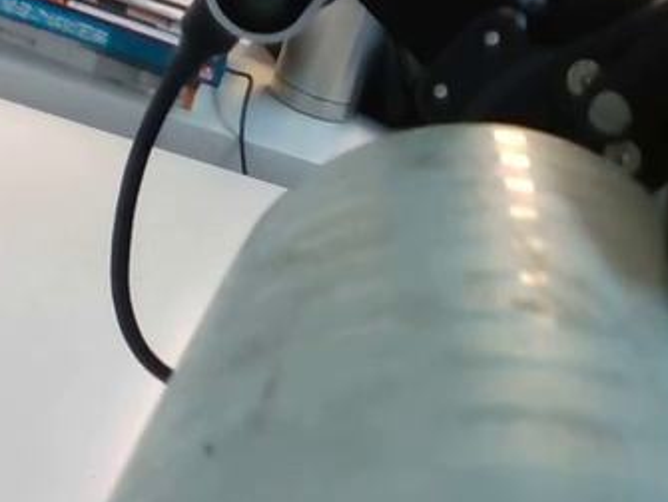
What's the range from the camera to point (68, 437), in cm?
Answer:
60.4 cm.
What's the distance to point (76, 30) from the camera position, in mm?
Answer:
917 mm.
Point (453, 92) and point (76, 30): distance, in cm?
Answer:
73.4 cm.
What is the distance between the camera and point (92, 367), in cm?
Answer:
66.6 cm.
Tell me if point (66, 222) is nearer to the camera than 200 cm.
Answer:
Yes.
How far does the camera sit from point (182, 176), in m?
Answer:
0.928 m.
